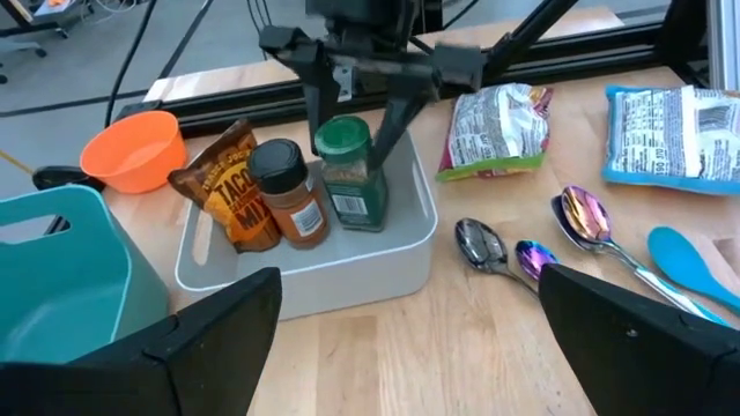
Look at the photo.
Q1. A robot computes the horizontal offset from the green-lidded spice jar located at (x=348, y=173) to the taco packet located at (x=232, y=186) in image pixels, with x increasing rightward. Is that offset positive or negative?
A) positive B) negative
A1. B) negative

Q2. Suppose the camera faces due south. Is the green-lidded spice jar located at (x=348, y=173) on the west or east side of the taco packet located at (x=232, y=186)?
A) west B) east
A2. A) west

